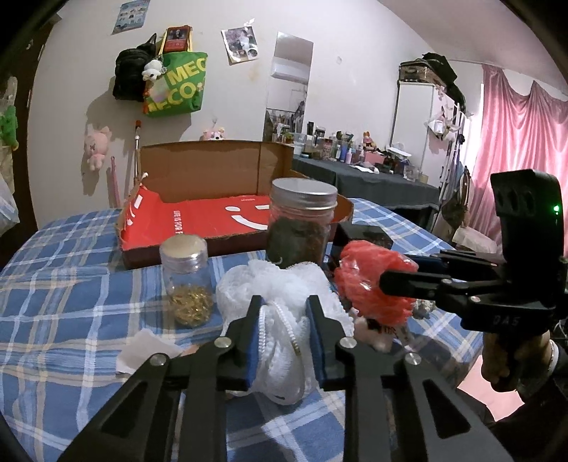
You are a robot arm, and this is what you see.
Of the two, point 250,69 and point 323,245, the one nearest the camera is point 323,245.
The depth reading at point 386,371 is 6.2 centimeters.
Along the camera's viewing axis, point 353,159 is 145.0 centimeters out.
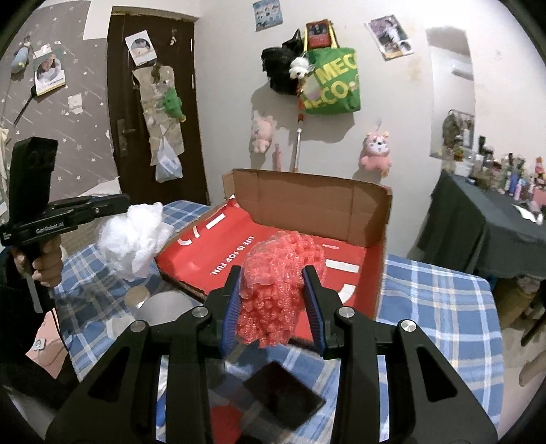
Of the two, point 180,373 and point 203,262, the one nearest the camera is point 180,373.
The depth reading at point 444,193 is 83.5 centimeters.
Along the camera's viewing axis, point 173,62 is 119.9 centimeters out.
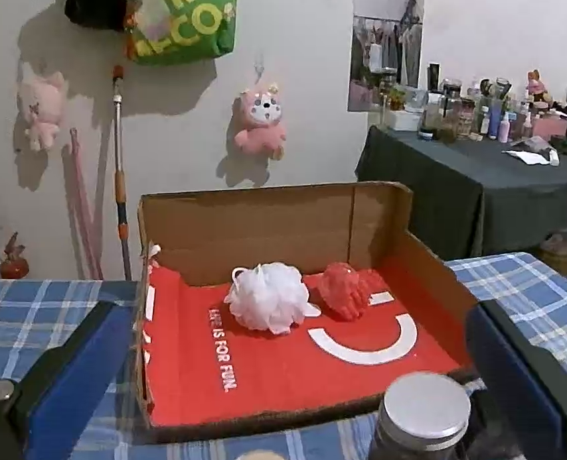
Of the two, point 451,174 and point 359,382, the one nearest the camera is point 359,382.
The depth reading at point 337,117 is 145.0 centimeters.
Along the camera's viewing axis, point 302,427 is 33.9 centimeters out.
